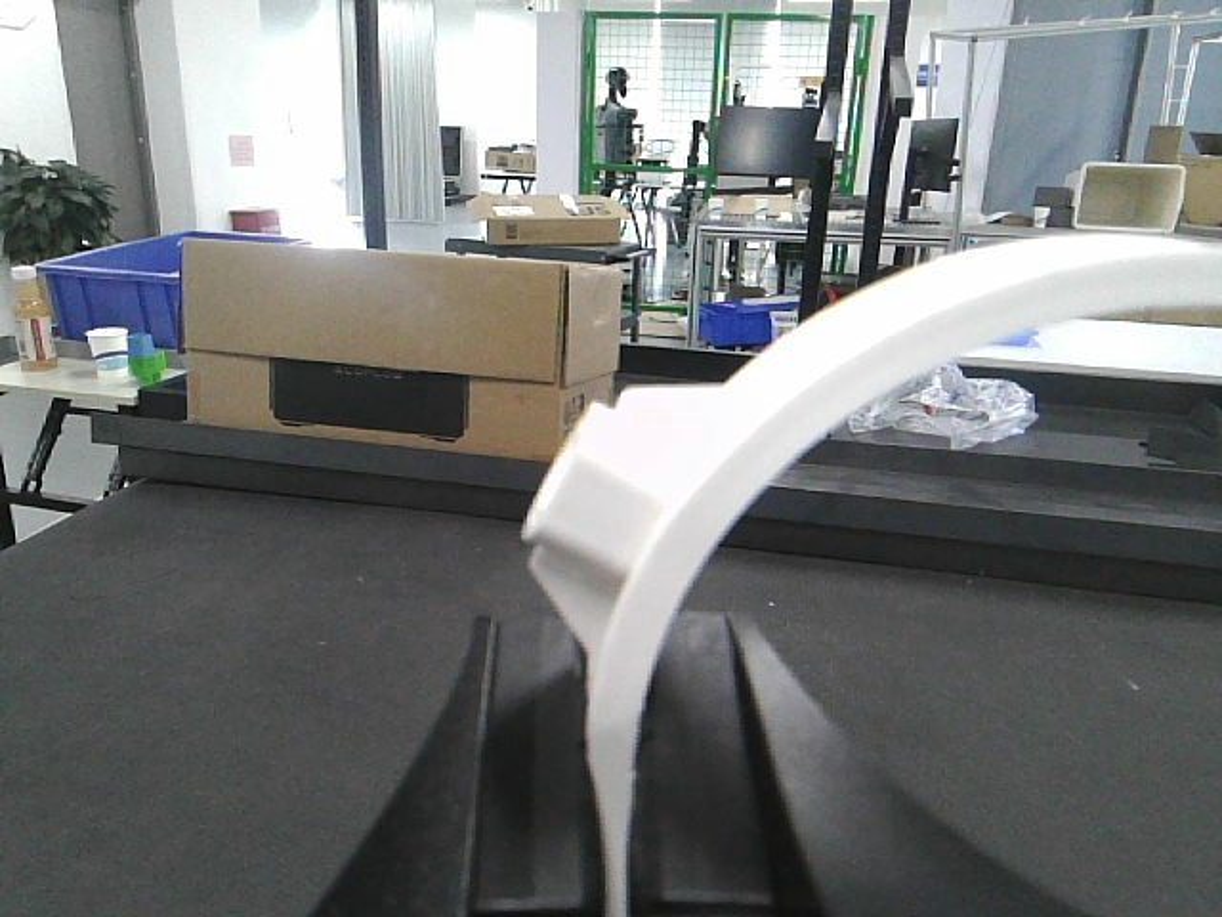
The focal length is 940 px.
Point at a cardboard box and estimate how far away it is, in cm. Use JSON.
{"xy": [384, 335], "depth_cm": 103.8}
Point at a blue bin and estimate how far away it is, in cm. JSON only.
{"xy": [115, 277], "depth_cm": 170.4}
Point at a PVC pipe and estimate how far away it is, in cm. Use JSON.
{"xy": [764, 409], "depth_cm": 8.9}
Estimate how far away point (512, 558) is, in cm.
95.6
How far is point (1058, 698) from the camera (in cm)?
74.7
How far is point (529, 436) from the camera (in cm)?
103.1
